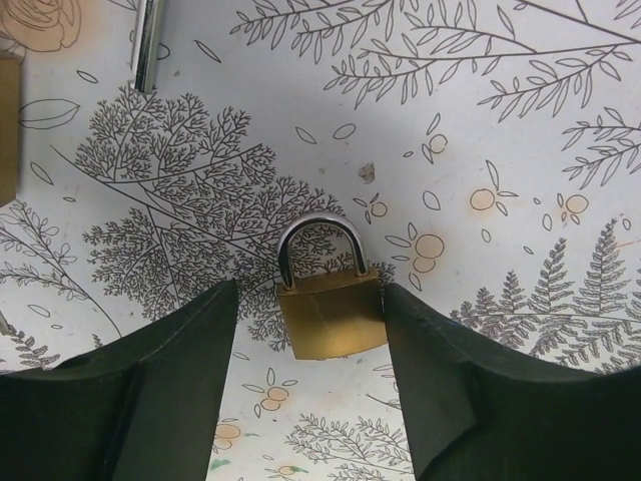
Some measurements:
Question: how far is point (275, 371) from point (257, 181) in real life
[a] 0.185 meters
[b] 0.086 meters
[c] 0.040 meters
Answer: b

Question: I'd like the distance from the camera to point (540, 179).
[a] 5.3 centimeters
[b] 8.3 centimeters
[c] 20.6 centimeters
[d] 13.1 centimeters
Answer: d

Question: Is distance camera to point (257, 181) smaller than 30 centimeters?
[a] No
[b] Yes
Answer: b

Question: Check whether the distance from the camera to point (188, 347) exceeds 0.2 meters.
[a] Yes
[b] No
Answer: b

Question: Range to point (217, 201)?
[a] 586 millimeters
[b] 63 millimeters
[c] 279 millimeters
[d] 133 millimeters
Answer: d

